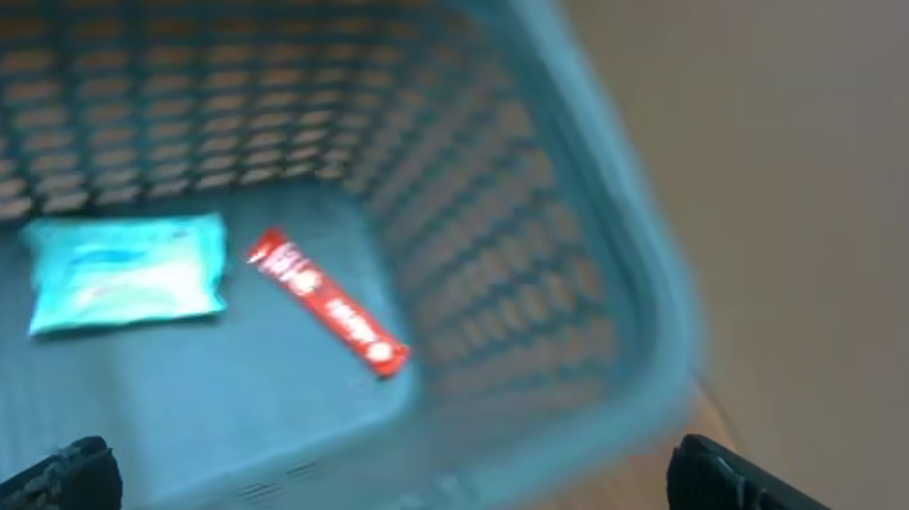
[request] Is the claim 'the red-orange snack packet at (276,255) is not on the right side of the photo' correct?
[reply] Yes
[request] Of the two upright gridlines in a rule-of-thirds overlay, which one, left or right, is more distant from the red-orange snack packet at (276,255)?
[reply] Right
